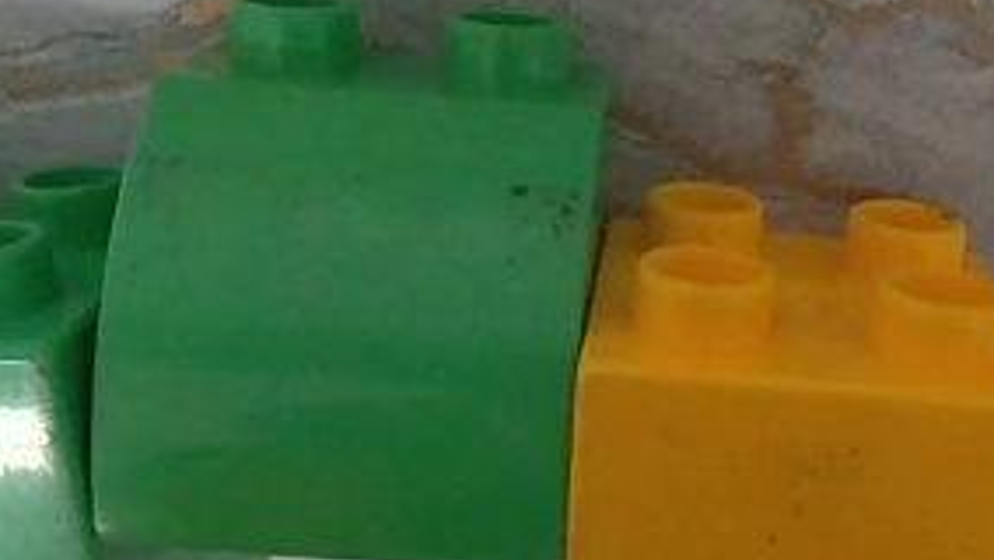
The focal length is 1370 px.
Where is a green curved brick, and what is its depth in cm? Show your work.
Location: (355, 323)
Endpoints: (110, 259), (585, 300)
Span in the image = √((585 - 110)² + (300 - 259)²) = 477 px
Actual span ≈ 3.1 cm
Distance = focal length × actual span / span in the image = 1370 × 3.1 / 477 = 8.9 cm
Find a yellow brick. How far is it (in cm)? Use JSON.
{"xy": [799, 547], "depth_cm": 9.1}
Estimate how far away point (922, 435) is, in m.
0.088
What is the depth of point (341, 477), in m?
0.090
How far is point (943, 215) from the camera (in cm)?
11.5
